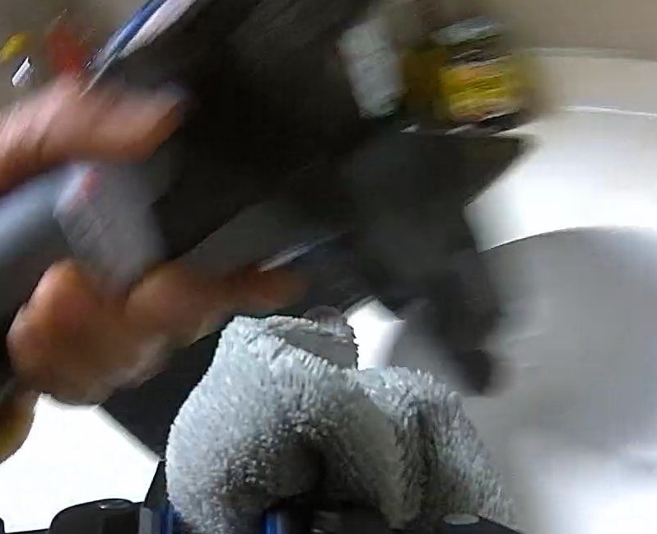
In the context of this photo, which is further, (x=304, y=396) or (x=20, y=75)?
(x=20, y=75)

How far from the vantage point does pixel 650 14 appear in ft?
1.458

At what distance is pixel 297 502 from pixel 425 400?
31 mm

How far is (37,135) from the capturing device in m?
0.126

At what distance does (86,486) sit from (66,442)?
0.148 ft

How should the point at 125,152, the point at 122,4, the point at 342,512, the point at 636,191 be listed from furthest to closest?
1. the point at 122,4
2. the point at 636,191
3. the point at 125,152
4. the point at 342,512

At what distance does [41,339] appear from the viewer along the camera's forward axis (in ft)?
0.413

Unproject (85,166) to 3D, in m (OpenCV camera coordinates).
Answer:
(-0.053, -0.023, 0.127)

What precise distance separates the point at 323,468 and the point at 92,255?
7.0cm

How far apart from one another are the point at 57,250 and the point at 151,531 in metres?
0.069

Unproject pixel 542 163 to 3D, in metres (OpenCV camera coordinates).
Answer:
(0.171, -0.084, 0.464)

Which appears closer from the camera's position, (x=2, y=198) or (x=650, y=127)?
(x=2, y=198)

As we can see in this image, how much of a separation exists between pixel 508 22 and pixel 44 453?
0.538 m

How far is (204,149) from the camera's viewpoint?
129 millimetres

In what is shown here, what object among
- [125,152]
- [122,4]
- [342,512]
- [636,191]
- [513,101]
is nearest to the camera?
[342,512]

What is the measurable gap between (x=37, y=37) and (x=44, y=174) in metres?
1.060

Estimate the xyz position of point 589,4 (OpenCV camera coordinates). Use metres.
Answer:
(0.238, -0.236, 0.481)

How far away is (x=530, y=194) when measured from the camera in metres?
0.430

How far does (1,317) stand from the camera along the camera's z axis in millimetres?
130

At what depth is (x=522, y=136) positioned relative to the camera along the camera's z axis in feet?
1.689

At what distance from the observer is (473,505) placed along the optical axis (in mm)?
109

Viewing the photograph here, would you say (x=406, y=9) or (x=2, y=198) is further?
(x=406, y=9)

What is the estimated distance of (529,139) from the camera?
1.665ft
